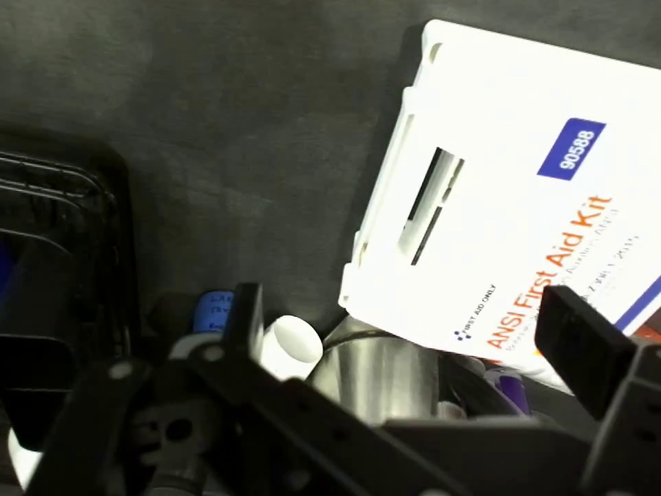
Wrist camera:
A straight line from the thin flat white rectangular lid at [646, 158] to pixel [4, 204] would be 415 mm long.
Measured from the camera, the thin flat white rectangular lid at [646, 158] is 277 mm away.
Pixel [155, 149] sits 379 mm from the camera.
Of pixel [586, 147] and pixel [195, 282], the one farther from the camera is pixel [195, 282].
